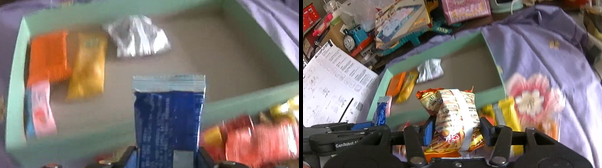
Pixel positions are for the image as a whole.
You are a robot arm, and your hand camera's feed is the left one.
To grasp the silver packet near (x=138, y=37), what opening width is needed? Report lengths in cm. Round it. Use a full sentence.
The silver packet near (x=138, y=37) is roughly 8 cm across.
